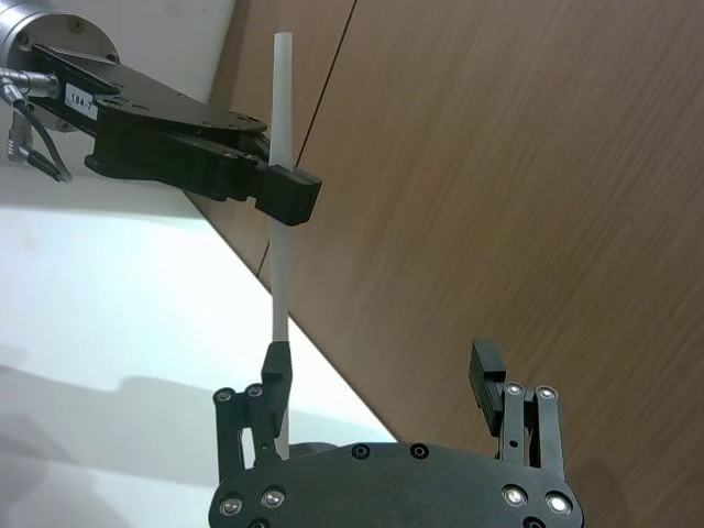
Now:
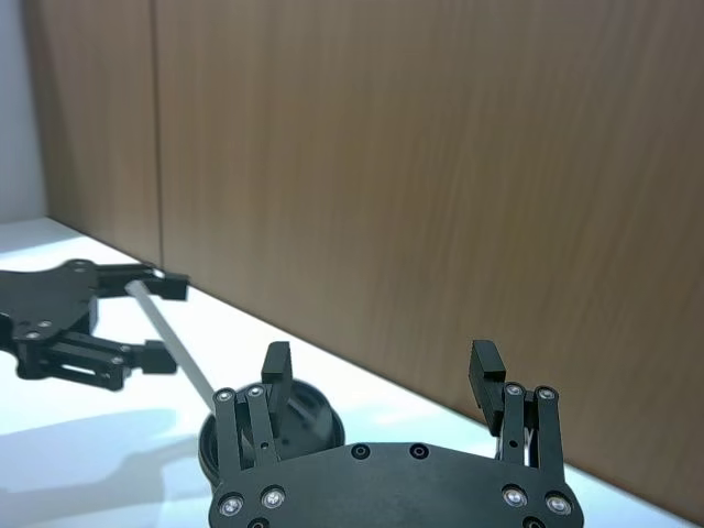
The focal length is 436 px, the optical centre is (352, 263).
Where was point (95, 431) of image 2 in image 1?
[157, 419]
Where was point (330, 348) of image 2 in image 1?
[381, 419]
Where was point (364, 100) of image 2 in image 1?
[500, 211]
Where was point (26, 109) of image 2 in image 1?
[203, 101]
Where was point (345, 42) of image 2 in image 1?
[501, 153]
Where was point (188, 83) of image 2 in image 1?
[344, 132]
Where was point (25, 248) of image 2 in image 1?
[157, 217]
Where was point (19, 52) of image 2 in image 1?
[216, 56]
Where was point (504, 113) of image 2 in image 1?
[639, 280]
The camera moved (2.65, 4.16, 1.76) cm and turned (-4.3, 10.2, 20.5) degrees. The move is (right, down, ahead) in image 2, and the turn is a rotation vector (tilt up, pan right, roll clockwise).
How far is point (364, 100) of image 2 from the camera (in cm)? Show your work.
Match in image 1: (500, 211)
Lens distortion: small
With the camera's turn undone = (500, 211) rotated by (4.3, -10.2, -20.5) degrees = (388, 147)
Parallax in y = 147 − 100 = 47 px
Pixels from centre = 147 − 263 = -116 px
Depth = (focal length × move down − pixels from centre × move ahead) ÷ parallax = (436 × 4.16 − (-116) × 1.76) ÷ 47 = (1813.76 − (-204.16)) ÷ 47 = 2017.92 ÷ 47 = 42.9 cm
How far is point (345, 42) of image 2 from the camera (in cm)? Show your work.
Match in image 1: (501, 153)
Lens distortion: small
With the camera's turn undone = (501, 153) rotated by (4.3, -10.2, -20.5) degrees = (370, 91)
Parallax in y = 91 − 42 = 49 px
Pixels from centre = 91 − 263 = -172 px
Depth = (focal length × move down − pixels from centre × move ahead) ÷ parallax = (436 × 4.16 − (-172) × 1.76) ÷ 49 = (1813.76 − (-302.72)) ÷ 49 = 2116.48 ÷ 49 = 43.2 cm
